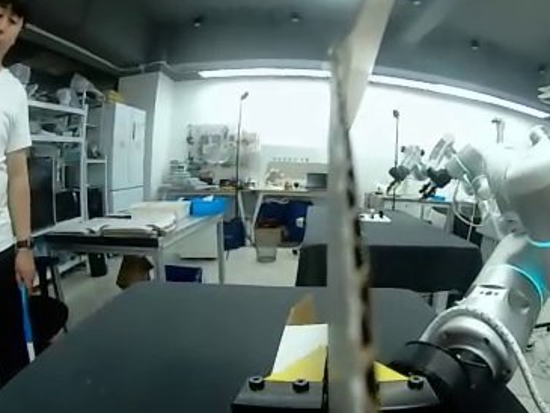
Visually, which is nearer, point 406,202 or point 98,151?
point 98,151

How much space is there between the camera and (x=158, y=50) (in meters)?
4.272

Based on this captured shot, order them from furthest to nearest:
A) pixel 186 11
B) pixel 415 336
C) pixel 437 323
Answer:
pixel 186 11, pixel 415 336, pixel 437 323

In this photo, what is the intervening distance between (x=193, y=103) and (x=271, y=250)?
9.185 ft

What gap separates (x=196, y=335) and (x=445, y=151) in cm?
208.5

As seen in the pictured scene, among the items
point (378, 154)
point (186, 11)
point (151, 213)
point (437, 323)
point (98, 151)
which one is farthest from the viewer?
point (378, 154)

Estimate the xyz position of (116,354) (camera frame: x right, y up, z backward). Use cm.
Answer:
(-25.9, -21.9, -41.4)

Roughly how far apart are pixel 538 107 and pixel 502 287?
5.510 metres

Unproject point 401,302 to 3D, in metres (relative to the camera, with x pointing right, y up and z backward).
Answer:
(0.266, -0.203, -0.614)

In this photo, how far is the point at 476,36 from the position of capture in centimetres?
347.8

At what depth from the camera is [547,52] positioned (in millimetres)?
3022

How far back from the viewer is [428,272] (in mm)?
1106

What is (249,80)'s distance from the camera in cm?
477.0

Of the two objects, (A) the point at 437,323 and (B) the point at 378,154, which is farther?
(B) the point at 378,154

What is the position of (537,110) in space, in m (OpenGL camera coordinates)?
(4.168, 1.754, -3.736)

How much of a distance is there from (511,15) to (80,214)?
18.130ft

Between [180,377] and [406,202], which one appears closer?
[180,377]

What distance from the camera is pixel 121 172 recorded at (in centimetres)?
364.8

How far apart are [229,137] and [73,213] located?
265.5 centimetres

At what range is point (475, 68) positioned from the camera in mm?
3848

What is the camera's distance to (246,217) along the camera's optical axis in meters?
4.636

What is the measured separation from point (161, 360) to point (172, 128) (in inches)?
194.59

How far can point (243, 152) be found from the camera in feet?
15.813
